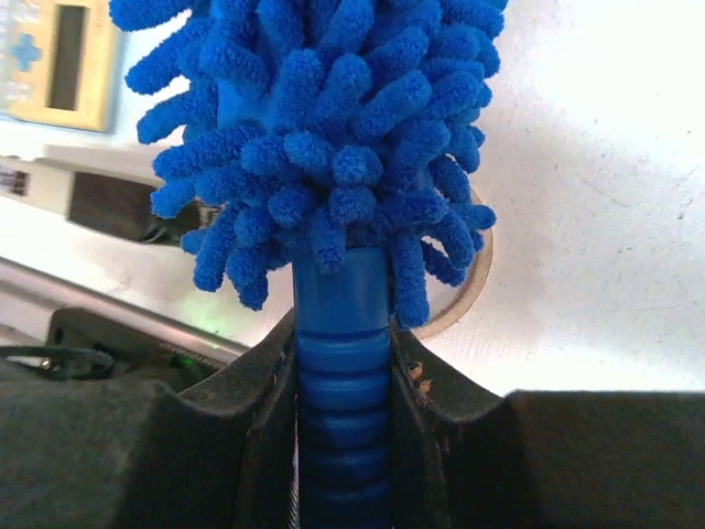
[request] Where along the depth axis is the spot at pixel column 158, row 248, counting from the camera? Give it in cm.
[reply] 26.2 centimeters
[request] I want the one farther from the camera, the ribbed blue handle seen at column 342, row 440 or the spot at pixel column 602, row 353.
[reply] the spot at pixel column 602, row 353
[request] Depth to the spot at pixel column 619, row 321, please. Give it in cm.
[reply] 20.0 centimeters
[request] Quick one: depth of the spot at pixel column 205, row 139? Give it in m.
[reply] 0.091 meters
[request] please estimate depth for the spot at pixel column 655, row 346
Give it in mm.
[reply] 196 millimeters
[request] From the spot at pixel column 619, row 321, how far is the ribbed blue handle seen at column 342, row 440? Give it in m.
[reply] 0.163 meters
